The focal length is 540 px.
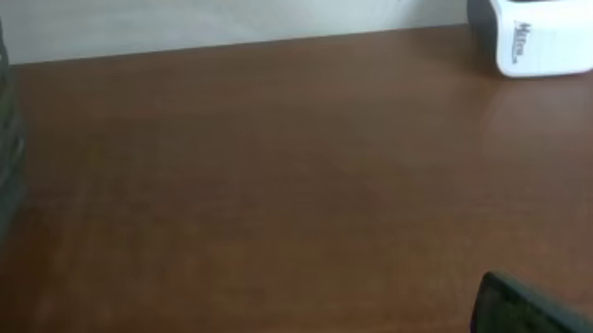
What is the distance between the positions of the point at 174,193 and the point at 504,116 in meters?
0.274

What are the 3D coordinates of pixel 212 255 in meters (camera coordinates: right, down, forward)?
(-0.054, 0.057, 0.346)

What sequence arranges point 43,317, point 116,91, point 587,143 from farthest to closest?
point 116,91 → point 587,143 → point 43,317

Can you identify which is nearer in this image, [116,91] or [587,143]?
[587,143]

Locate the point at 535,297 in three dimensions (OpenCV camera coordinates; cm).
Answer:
(3.6, 1.9, 8.9)

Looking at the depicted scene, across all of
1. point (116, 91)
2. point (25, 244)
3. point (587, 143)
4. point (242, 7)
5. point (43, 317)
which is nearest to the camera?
point (43, 317)

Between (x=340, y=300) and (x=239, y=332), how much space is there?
5.9 cm

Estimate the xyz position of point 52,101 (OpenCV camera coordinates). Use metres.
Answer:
(-0.255, -0.066, 0.528)

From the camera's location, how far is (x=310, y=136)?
1.492ft

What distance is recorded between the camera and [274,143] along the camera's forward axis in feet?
1.468

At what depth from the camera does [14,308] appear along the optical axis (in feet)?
1.019

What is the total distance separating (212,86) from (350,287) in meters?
0.285

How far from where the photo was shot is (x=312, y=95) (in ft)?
1.675

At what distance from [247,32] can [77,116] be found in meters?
0.226

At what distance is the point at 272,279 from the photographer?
1.079 feet

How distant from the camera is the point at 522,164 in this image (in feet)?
1.355

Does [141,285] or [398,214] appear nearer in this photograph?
[141,285]

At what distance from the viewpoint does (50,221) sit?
0.377 metres

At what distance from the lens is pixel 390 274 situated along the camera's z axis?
332 millimetres

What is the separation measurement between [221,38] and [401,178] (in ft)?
1.030

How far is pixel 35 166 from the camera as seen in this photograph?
433 mm

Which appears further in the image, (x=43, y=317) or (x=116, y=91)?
(x=116, y=91)
